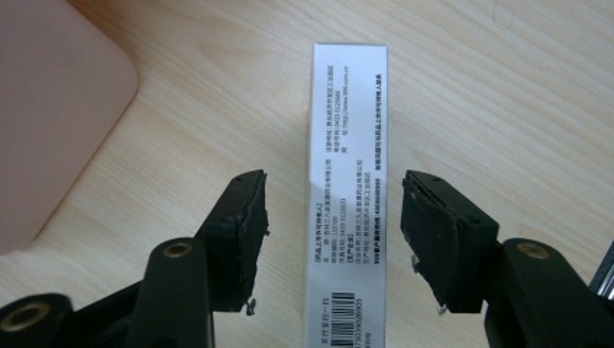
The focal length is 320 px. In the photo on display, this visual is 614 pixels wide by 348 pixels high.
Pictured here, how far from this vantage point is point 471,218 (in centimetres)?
7.3

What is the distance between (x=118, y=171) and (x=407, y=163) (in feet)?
0.631

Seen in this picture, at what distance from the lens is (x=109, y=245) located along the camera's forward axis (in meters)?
0.203

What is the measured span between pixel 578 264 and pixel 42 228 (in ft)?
1.162

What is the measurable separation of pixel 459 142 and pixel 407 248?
8.0 cm

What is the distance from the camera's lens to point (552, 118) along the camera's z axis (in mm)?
214

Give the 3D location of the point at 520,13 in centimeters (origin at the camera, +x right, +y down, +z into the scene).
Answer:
(15.1, -11.3, 21.8)

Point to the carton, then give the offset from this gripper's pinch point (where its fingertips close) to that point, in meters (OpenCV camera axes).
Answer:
(348, 181), offset (0.006, -0.006, 0.000)

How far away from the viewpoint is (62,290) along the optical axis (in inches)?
7.91

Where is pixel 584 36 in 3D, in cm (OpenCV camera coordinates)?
(19.4, -9.6, 21.8)

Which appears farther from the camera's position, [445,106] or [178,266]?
[445,106]

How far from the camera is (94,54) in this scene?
0.161 metres

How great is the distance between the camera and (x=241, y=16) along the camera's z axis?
0.702 ft

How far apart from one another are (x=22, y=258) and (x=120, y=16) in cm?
17.2

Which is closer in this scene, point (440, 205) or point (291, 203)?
point (440, 205)

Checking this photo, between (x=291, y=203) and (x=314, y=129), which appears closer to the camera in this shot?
(x=314, y=129)

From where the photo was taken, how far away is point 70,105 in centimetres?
16.1

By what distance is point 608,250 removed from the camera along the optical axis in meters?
0.210
